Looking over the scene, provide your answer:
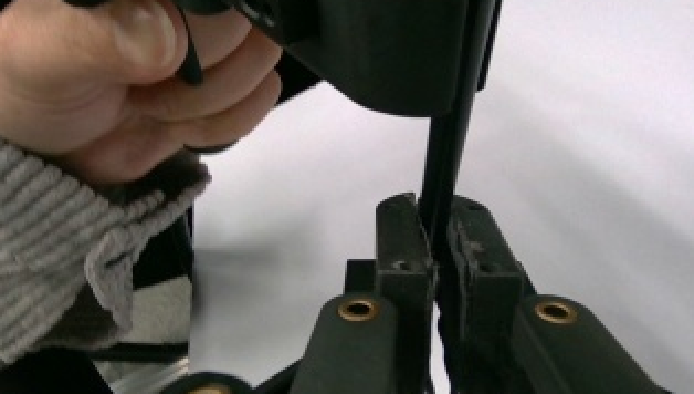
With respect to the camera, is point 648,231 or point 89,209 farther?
point 89,209

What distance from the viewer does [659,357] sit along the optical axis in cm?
14.4

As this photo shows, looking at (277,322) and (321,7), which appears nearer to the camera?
(321,7)

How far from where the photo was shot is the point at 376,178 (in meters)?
0.301

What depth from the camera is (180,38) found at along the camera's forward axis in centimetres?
13.1

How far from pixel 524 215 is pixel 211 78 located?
0.146 meters

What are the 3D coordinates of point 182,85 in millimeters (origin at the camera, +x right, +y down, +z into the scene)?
(-59, -40, 177)

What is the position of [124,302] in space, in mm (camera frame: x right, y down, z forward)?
(-119, 57, 265)

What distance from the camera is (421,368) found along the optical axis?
81 millimetres

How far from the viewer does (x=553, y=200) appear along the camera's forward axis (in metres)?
0.214

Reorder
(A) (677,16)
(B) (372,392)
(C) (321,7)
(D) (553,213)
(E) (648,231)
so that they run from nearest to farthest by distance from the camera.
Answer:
(B) (372,392), (C) (321,7), (E) (648,231), (D) (553,213), (A) (677,16)

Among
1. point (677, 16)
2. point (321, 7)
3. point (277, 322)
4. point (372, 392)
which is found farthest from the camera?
point (677, 16)

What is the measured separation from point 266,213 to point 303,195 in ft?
0.100

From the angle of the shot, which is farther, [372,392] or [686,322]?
[686,322]

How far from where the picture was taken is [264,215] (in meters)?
0.334

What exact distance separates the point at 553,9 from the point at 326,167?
0.690 feet

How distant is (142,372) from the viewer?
4.073ft

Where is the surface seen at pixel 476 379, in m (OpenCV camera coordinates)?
(0.022, 0.031, 0.079)

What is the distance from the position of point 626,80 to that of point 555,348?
244 mm

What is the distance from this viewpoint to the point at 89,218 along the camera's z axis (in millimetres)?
218

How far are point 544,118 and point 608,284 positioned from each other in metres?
0.121

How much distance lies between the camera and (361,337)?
0.066 m

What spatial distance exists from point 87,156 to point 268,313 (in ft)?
0.376
